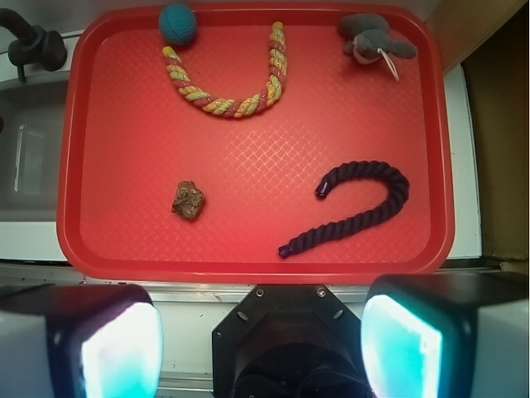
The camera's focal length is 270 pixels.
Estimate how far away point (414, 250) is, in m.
0.282
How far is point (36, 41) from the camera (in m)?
0.292
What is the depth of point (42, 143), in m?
0.323
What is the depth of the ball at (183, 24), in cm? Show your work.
True size ~ 4.2 cm
Edges: (159, 24), (197, 24)
Apparent size = 197 - 159 = 38 px
Distance = focal length * true size / apparent size = 270 * 4.2 / 38 = 29.8 cm
